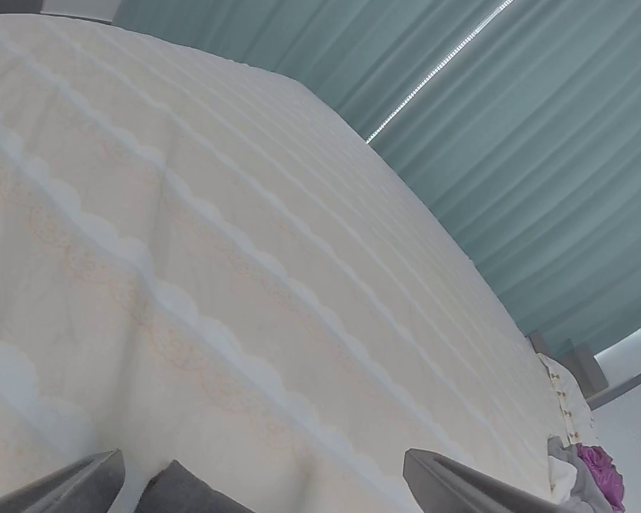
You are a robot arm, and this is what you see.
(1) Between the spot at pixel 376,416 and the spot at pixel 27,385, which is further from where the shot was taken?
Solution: The spot at pixel 376,416.
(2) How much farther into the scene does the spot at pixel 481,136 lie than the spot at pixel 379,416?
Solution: About 107.5 centimeters.
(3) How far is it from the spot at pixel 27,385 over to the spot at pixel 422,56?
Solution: About 155.2 centimeters.
